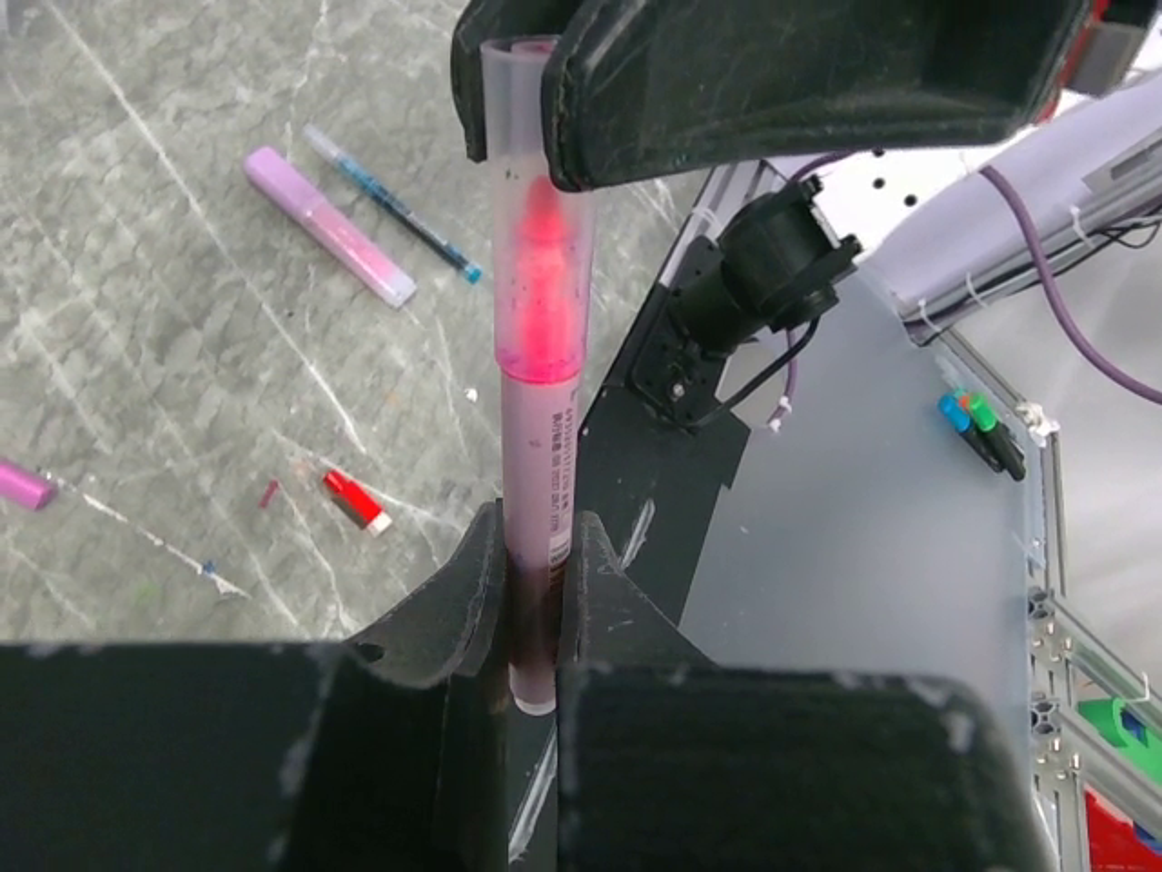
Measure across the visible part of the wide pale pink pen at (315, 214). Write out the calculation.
Physical span: about 11.8 cm
Opposite edges: (251, 155), (408, 299)
Span in the image = sqrt((408 - 251)^2 + (299 - 155)^2) = 213 px
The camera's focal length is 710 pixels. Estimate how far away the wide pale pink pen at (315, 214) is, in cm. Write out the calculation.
Depth = focal length * physical span / span in the image = 710 * 11.8 / 213 = 39.3 cm
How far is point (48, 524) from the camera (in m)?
0.300
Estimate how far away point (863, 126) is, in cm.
9.1
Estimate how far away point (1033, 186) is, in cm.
67.8
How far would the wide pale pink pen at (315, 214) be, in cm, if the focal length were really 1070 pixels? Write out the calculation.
Depth = focal length * physical span / span in the image = 1070 * 11.8 / 213 = 59.3 cm
